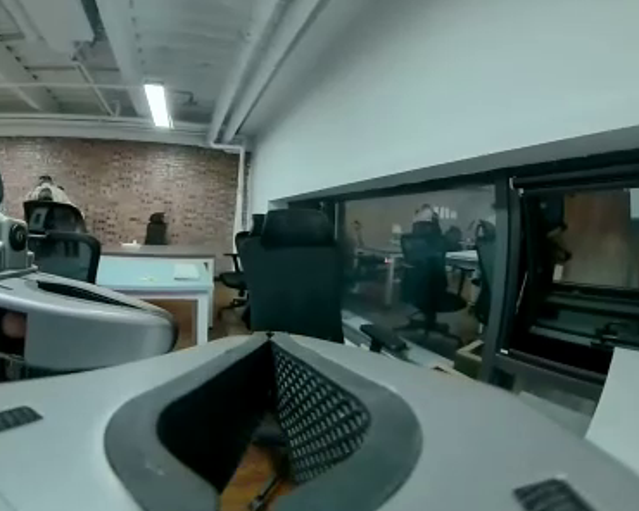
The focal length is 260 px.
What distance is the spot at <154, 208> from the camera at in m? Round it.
3.4 metres
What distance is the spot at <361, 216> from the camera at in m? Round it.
2.3 metres
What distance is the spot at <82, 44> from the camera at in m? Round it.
1.3 metres
